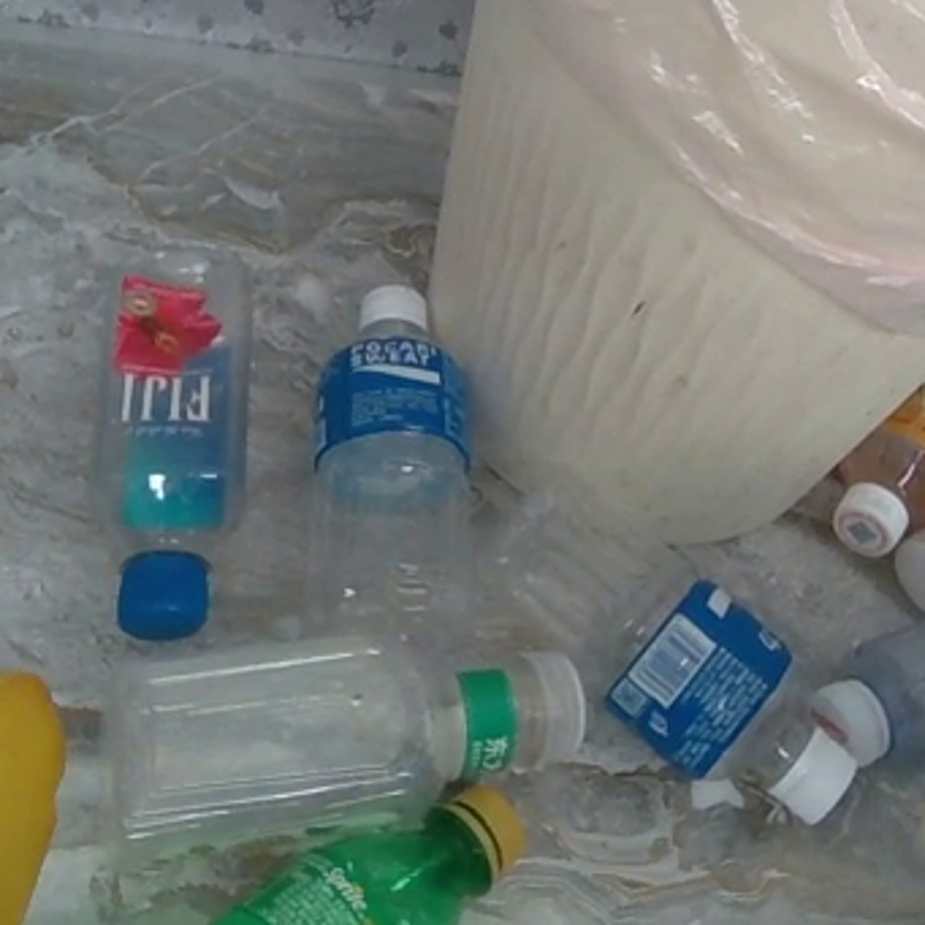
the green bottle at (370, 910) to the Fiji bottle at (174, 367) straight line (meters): 0.210
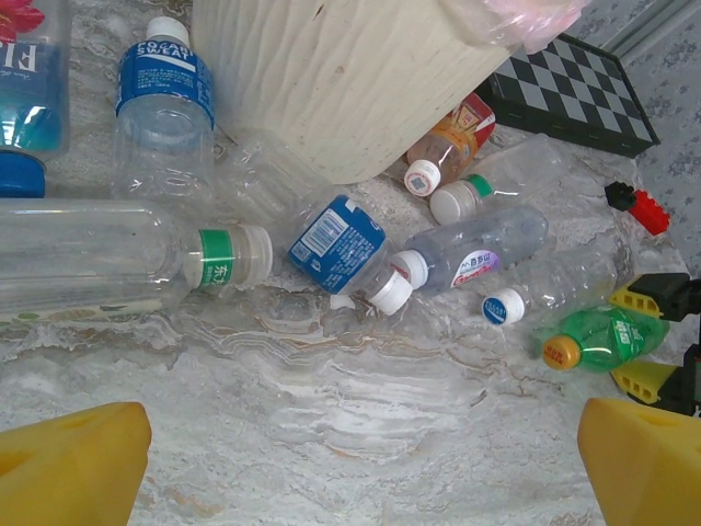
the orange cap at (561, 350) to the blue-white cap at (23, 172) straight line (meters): 0.422
